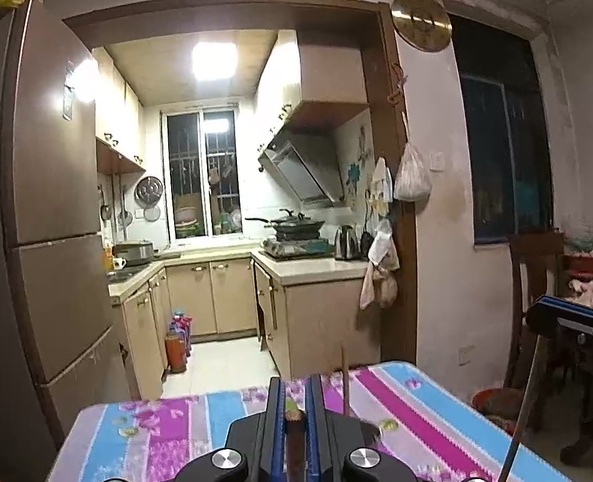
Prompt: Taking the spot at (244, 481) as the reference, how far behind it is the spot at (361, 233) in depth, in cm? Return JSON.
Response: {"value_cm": 207}

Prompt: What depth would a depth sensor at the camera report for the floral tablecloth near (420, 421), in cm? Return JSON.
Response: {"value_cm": 57}

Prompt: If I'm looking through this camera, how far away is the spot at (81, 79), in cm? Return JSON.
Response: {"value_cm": 102}

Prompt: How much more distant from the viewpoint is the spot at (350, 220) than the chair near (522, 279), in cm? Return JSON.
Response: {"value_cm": 54}

